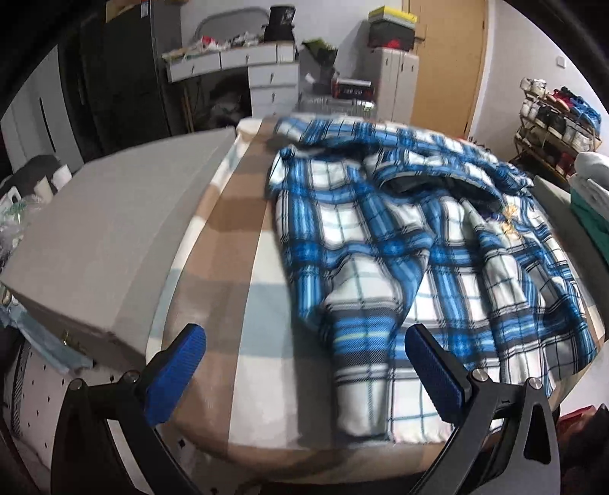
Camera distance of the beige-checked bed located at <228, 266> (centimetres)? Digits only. 17.2
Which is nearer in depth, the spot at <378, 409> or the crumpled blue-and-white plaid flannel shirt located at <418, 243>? spot at <378, 409>
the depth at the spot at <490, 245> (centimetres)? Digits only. 15.9
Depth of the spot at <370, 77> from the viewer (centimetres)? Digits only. 110.0
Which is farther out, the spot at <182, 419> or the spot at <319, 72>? spot at <319, 72>
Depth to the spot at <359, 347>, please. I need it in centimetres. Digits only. 11.8
